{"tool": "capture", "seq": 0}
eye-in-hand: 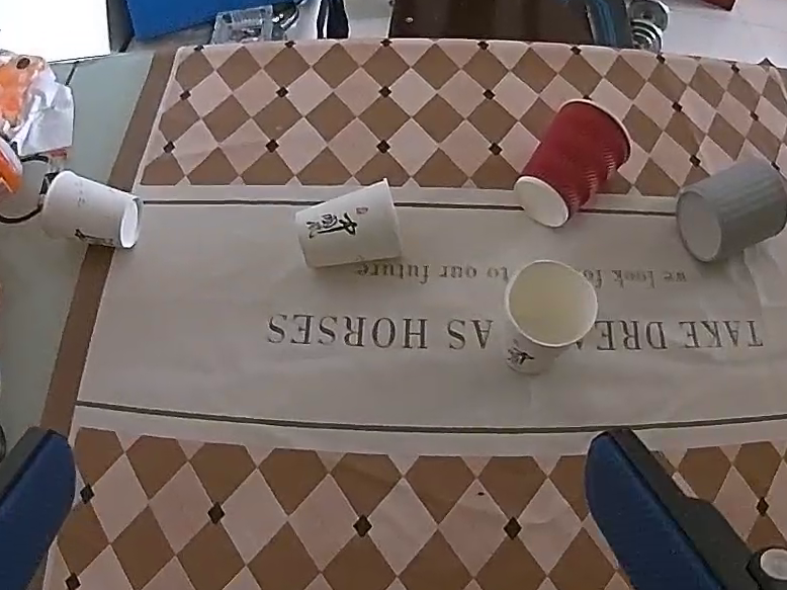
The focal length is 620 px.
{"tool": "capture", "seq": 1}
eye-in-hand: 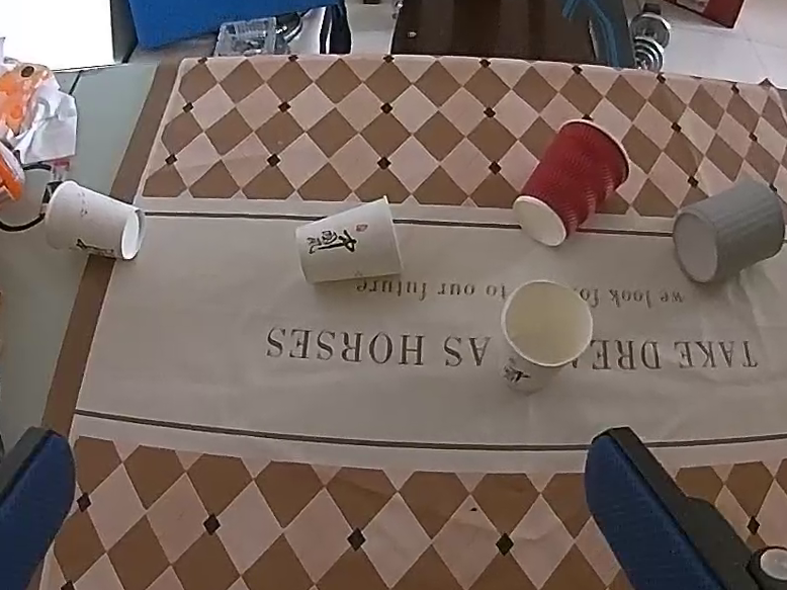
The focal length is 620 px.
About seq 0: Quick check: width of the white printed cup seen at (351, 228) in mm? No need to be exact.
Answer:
61 mm
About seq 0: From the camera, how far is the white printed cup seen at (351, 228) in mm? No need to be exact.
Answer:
532 mm
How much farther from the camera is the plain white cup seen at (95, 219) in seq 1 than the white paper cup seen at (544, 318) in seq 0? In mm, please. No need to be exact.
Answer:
110 mm
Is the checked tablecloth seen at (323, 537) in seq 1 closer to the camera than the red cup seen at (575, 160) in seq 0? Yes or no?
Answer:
Yes
